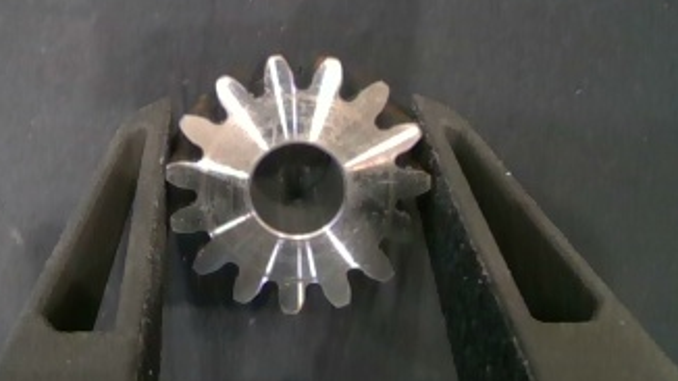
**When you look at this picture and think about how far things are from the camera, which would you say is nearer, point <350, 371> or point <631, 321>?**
point <631, 321>

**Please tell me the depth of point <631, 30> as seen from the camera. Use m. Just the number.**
0.133

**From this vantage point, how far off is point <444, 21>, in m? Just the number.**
0.129

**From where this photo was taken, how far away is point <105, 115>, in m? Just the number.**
0.127

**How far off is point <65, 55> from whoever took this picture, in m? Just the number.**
0.124

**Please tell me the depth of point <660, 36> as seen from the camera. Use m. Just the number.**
0.134

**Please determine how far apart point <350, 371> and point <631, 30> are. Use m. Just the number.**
0.086

